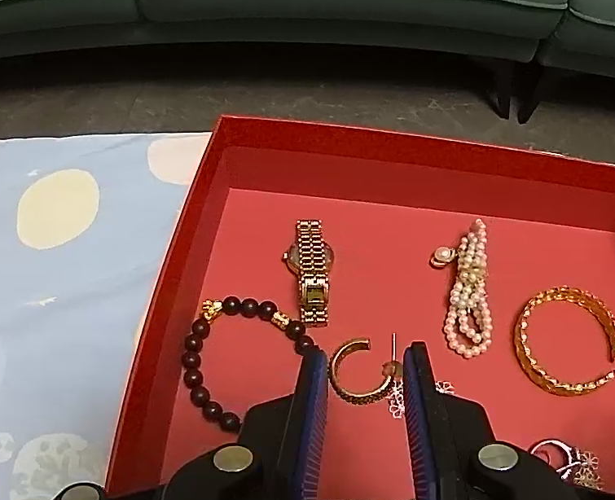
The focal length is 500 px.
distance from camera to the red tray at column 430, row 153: 0.24 meters
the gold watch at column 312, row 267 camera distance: 0.23 meters
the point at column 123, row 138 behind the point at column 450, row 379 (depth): 0.09 meters
